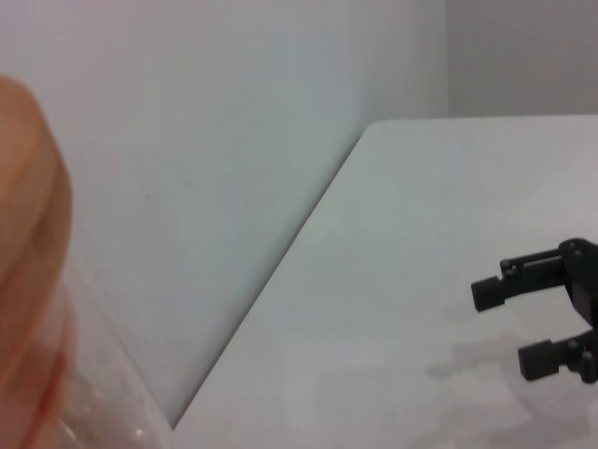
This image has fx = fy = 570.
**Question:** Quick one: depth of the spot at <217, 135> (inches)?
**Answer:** 17.4

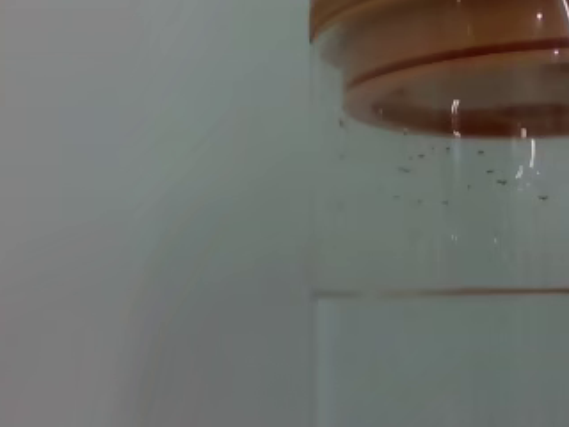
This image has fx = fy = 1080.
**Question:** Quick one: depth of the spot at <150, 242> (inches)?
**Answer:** 17.2

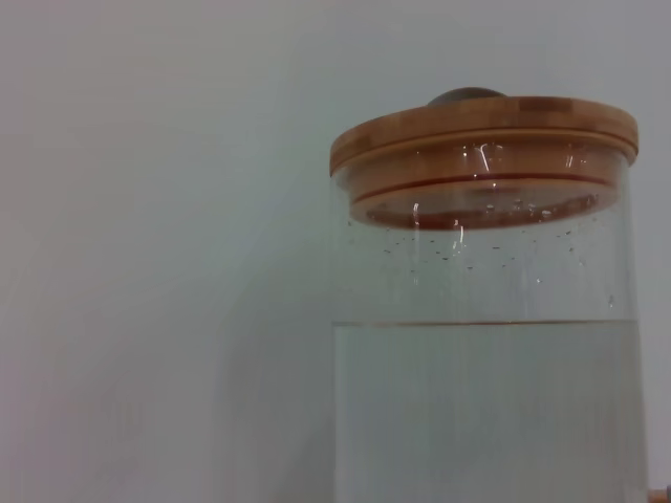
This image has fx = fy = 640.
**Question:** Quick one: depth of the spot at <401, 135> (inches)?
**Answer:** 10.8

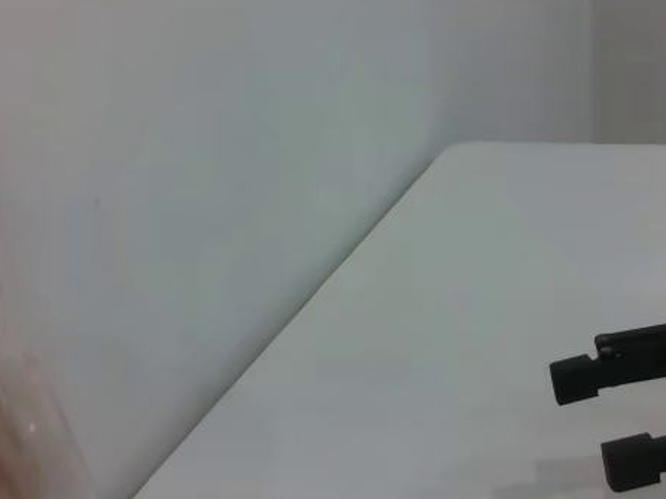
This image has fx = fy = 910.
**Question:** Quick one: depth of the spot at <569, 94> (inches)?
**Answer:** 41.6

